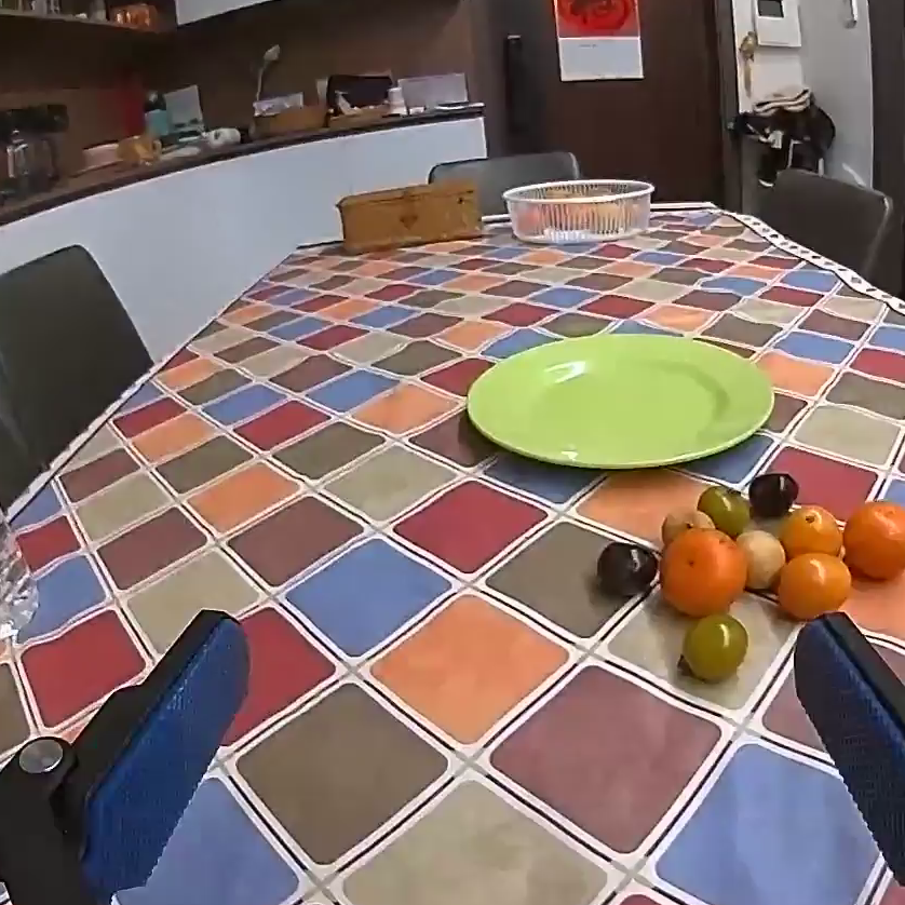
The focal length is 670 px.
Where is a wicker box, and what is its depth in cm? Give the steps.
Position in the image: (423, 213)
Opposite edges: (341, 224), (477, 206)
Apparent size = √((477 − 341)² + (224 − 206)²) = 137 px
Actual size ≈ 24.0 cm
Depth = focal length × actual size ÷ apparent size = 670 × 24.0 ÷ 137 = 117.4 cm
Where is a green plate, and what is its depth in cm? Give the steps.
Position in the image: (610, 399)
Opposite edges: (468, 401), (772, 401)
Apparent size = 772 − 468 = 304 px
Actual size ≈ 21.9 cm
Depth = focal length × actual size ÷ apparent size = 670 × 21.9 ÷ 304 = 48.3 cm
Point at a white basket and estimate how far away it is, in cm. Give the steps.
Position in the image: (550, 213)
Opposite edges: (508, 214), (649, 208)
Apparent size = √((649 − 508)² + (214 − 208)²) = 141 px
Actual size ≈ 23.5 cm
Depth = focal length × actual size ÷ apparent size = 670 × 23.5 ÷ 141 = 111.7 cm
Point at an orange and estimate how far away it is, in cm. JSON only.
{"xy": [700, 564], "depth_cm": 28.3}
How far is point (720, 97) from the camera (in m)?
2.275
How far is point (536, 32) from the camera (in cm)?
225.1
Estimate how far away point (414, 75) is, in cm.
211.6
